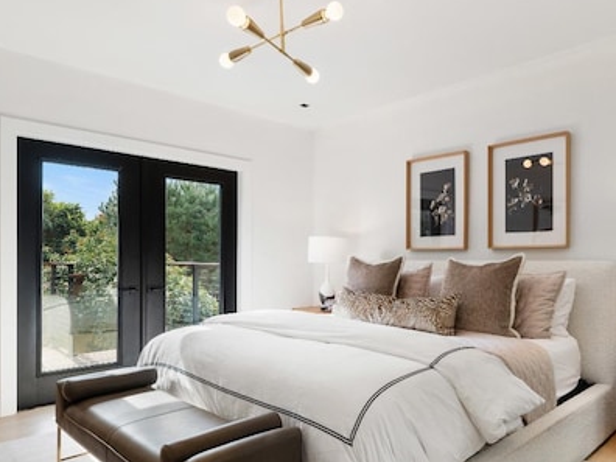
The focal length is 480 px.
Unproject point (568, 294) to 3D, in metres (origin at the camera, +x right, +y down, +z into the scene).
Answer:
(1.72, 0.42, 3.00)

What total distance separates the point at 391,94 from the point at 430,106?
1.20 feet

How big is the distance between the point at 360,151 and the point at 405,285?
184 centimetres

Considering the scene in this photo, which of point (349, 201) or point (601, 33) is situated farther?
point (349, 201)

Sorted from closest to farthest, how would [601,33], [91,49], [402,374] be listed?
1. [402,374]
2. [601,33]
3. [91,49]

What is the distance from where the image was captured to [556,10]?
2772 millimetres

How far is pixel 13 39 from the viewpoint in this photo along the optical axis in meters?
3.64

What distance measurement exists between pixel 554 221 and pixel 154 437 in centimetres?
294

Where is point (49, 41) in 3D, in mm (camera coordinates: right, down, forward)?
(-1729, -1277, 3623)

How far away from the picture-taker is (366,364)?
6.33 ft

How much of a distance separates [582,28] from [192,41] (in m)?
2.57

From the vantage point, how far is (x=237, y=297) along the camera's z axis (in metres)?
4.90

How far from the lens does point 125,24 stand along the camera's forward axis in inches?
129

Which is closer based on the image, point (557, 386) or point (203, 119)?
point (557, 386)

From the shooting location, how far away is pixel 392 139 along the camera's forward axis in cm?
466

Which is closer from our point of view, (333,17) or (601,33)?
(333,17)

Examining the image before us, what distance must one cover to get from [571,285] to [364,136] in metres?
2.61

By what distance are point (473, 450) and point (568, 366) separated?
1308 millimetres

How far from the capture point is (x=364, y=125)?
4.95m

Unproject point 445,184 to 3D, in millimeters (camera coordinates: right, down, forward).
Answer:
(1206, -404, 4122)

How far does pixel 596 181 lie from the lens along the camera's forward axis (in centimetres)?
318

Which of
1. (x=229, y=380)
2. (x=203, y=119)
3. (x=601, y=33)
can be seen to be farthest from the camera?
(x=203, y=119)

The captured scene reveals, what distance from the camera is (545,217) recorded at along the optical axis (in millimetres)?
3426
